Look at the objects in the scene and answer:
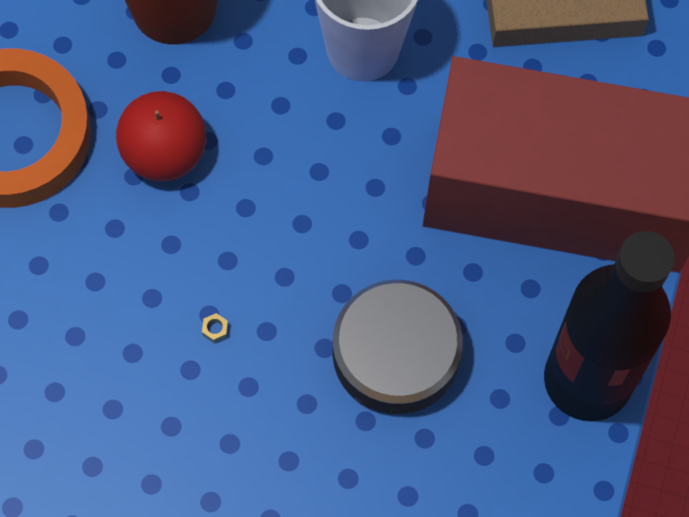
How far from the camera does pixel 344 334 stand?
120.8 cm

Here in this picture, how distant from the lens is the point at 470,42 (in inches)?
52.11

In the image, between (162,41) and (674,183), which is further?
(162,41)

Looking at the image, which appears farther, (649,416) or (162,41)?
(649,416)

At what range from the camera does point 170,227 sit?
127.0cm

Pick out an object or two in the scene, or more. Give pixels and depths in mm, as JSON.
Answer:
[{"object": "nut", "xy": [213, 320], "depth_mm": 1242}, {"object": "bottle", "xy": [611, 330], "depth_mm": 1080}]

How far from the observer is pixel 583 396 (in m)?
1.18

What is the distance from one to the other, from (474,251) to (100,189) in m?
0.26

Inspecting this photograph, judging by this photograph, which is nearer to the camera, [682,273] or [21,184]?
[21,184]

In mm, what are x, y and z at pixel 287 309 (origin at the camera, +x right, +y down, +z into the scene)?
(-38, 35, 1251)

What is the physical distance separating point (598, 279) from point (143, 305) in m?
0.33

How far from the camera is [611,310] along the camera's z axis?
3.509 feet

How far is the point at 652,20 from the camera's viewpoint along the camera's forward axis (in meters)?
1.33

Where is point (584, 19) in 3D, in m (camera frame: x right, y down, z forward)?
(0.168, -0.168, 1.302)

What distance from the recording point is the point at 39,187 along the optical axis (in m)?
1.26

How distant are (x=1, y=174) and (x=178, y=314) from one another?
15.3 centimetres

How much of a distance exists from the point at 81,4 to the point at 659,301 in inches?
19.49

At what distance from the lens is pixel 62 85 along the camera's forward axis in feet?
4.20
